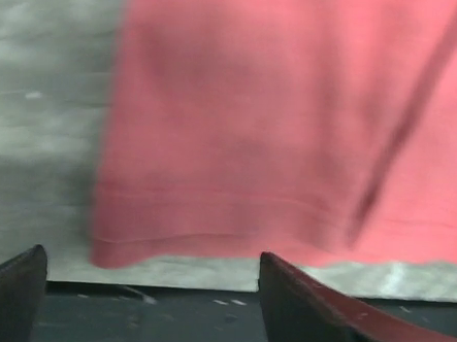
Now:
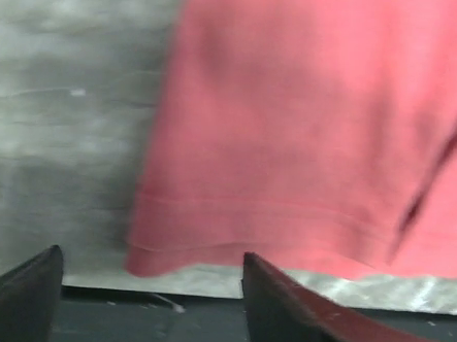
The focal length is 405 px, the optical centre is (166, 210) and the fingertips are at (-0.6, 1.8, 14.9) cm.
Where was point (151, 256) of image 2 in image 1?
[115, 249]
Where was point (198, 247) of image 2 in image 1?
[161, 239]
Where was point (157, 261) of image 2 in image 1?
[121, 253]
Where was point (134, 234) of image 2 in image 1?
[97, 228]
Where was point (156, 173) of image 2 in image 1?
[113, 169]
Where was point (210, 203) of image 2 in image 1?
[169, 196]
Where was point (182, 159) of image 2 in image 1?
[136, 154]
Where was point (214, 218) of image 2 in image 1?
[174, 211]
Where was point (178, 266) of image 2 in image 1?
[143, 258]
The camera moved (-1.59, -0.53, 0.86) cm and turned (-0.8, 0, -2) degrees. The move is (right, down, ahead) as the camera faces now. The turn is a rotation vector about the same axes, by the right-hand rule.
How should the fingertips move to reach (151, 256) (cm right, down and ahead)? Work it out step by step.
In image 1: (115, 249)
Lens distortion: small
Without the rotation = (115, 249) rotated by (0.8, 0, 2) degrees = (114, 242)
Parallax in x = 114 - 151 = -37 px
Pixels from centre = 114 - 166 = -52 px
Depth = (focal length × move right - pixels from centre × move ahead) / parallax = (405 × (-1.59) - (-52) × 0.86) / (-37) = (-643.95 - (-44.72)) / (-37) = -599.23 / (-37) = 16.2 cm
Right of the camera = (x - centre x) × depth / focal length = (151 - 166) × 16.2 / 405 = -0.6 cm
Down from the camera = (y - centre y) × depth / focal length = (256 - 210) × 16.2 / 405 = 1.8 cm
From the fingertips = (right, down, depth) - fingertips = (-0.6, 1.8, 16.2) - (-0.6, 1.8, 14.9) = (0.0, 0.0, 1.3) cm
Between the fingers? maybe
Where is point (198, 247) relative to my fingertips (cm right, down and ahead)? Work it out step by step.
In image 1: (161, 239)
Lens distortion: small
Without the rotation = (161, 239) rotated by (0.8, 0, 2) degrees = (160, 233)
Parallax in x = 160 - 198 = -38 px
Pixels from centre = 160 - 166 = -6 px
Depth = (focal length × move right - pixels from centre × move ahead) / parallax = (405 × (-1.59) - (-6) × 0.86) / (-38) = (-643.95 - (-5.16)) / (-38) = -638.79 / (-38) = 16.8 cm
Right of the camera = (x - centre x) × depth / focal length = (198 - 166) × 16.8 / 405 = 1.3 cm
Down from the camera = (y - centre y) × depth / focal length = (247 - 210) × 16.8 / 405 = 1.5 cm
From the fingertips = (right, down, depth) - fingertips = (1.3, 1.5, 16.8) - (-0.6, 1.8, 14.9) = (1.9, -0.3, 1.9) cm
Between the fingers? maybe
